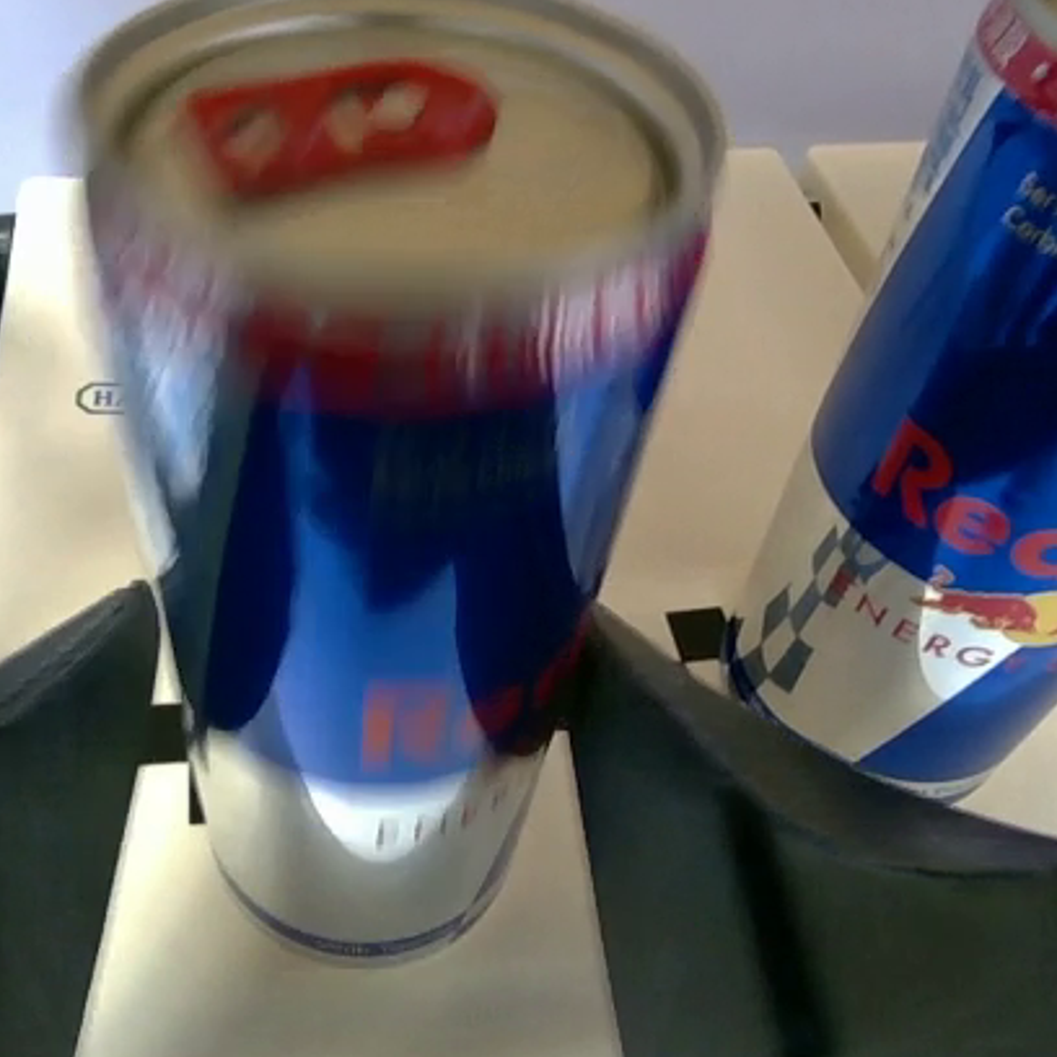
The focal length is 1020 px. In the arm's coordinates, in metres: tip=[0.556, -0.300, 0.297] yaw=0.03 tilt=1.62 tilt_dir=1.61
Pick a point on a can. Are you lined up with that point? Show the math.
Can: at (1016, 459)
Going straight down, the gripper lands at: (351, 767)
Error right in the image ≈ 0.075 m
Error up in the image ≈ -0.003 m
Image right, in the arm's axes = (cos(yaw), sin(yaw)) = (cos(0.03), sin(0.03)) = (1.000, 0.030)
Image up, in the arm's axes = (-sin(yaw), cos(yaw)) = (-0.030, 1.000)
Move = error right × image right + error up × image up = 0.075 × (1.000, 0.030) + (-0.003) × (-0.030, 1.000) = (0.075, -0.001) m
Target = tip + move = (0.556, -0.300) + (0.075, -0.001) = (0.631, -0.301) m
Distance to move = √(0.075² + (-0.001)²) = 0.075 m
Lined up (within 0.02 m)? 0.075 ≥ 0.02, so no
